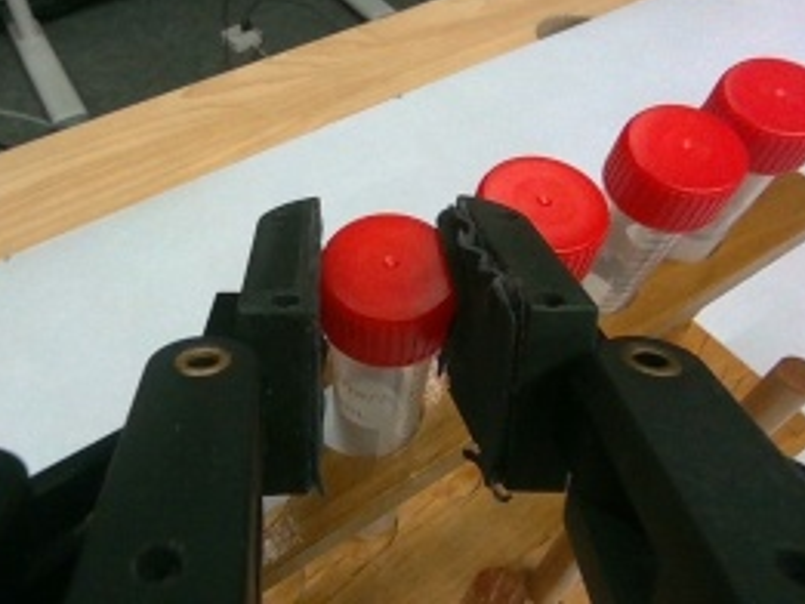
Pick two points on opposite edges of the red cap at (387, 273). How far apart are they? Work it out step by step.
Real size ≈ 2.1 cm
Endpoints: (387, 214), (387, 365)
Size in pixels = 365 - 214 = 151 px
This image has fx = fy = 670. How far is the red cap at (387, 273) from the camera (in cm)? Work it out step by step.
Distance from the camera = focal length * real size / size in pixels = 670 * 2.1 / 151 = 9.3 cm
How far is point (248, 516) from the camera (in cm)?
5.2
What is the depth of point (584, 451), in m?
0.07
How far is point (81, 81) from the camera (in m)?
1.44
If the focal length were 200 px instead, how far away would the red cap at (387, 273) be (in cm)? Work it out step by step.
Distance from the camera = focal length * real size / size in pixels = 200 * 2.1 / 151 = 2.8 cm
